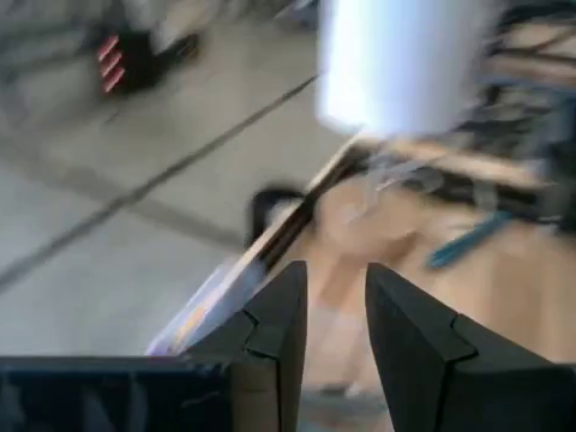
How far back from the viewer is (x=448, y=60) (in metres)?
0.37

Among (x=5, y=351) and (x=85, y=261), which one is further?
(x=85, y=261)

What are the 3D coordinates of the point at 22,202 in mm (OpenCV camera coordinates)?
(-1404, -72, 2099)

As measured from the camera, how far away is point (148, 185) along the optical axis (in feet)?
7.43

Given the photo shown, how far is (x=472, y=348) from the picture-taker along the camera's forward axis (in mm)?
60

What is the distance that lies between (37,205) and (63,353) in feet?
3.44

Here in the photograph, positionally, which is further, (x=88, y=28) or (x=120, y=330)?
(x=88, y=28)

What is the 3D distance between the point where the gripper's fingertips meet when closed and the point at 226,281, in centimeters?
27.1

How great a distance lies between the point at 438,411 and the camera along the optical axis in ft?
0.20

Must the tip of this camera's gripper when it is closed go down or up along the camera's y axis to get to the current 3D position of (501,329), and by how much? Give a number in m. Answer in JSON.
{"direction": "down", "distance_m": 0.105}

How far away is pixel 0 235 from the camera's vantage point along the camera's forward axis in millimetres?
1868

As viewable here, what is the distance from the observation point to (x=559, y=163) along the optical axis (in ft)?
1.92

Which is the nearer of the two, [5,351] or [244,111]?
[5,351]

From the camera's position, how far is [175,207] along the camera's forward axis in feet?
6.84

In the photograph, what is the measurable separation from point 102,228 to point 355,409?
1.86m

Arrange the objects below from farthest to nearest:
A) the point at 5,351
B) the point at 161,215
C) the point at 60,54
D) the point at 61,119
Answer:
1. the point at 60,54
2. the point at 61,119
3. the point at 161,215
4. the point at 5,351

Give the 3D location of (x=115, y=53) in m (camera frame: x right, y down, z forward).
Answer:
(-1.393, -1.318, 3.201)

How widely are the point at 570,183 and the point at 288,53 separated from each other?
4.64 m

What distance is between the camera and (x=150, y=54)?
345.2 centimetres

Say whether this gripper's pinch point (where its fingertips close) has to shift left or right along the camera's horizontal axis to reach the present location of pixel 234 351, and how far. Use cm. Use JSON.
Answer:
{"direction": "left", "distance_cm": 2.3}

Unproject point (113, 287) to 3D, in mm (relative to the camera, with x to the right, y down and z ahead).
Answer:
(-708, 290, 1600)

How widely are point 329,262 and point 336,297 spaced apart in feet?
0.20

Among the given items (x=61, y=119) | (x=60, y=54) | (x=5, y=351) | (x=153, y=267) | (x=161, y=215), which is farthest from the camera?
(x=60, y=54)

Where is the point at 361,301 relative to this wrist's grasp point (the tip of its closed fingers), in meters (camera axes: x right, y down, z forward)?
(0.071, 0.079, 0.337)

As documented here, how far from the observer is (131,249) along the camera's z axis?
1797mm

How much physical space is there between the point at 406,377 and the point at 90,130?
321.0cm

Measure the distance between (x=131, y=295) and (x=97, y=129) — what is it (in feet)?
5.91
